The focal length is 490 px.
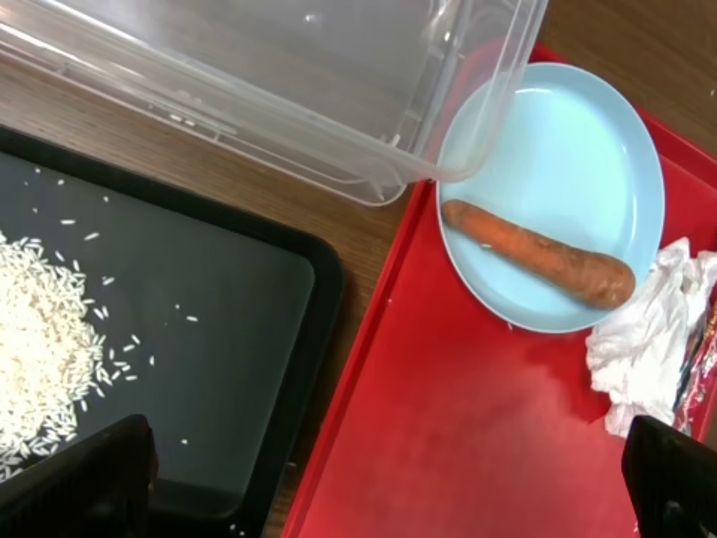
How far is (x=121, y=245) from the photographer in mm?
278

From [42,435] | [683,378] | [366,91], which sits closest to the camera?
[42,435]

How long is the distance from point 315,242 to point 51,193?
143mm

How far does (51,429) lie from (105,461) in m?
0.231

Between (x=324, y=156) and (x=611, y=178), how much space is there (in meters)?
0.217

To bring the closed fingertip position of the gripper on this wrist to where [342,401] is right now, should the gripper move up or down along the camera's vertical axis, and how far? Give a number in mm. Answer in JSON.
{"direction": "down", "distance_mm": 49}

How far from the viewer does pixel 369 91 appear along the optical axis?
311mm

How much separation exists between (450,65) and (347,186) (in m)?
0.108

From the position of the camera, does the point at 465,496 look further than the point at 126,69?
Yes

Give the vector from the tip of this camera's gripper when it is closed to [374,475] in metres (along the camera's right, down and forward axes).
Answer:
(0.005, 0.101, 0.219)

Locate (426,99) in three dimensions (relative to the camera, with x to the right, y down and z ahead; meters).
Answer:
(0.045, -0.112, 0.317)

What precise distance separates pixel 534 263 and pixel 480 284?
3.8 centimetres

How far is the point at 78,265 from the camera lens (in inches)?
10.75

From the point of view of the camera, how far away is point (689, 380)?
33.6 centimetres

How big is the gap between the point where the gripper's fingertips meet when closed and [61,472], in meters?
0.054

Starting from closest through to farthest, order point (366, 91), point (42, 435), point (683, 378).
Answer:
point (42, 435), point (366, 91), point (683, 378)

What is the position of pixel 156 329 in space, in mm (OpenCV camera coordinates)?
(-114, 34, 283)

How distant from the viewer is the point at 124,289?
0.279m

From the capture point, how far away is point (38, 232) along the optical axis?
0.269 meters

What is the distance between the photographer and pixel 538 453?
344mm

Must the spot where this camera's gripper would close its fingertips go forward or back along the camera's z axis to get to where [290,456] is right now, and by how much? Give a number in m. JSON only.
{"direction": "forward", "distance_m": 0.187}

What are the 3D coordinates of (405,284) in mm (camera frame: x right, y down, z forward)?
(32, 10, 318)

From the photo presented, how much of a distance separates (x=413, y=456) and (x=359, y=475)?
3.8 centimetres

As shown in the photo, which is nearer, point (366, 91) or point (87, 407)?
point (87, 407)

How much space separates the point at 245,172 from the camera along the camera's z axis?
0.969ft

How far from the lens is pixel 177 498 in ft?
0.937

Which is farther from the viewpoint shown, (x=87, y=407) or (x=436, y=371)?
(x=436, y=371)
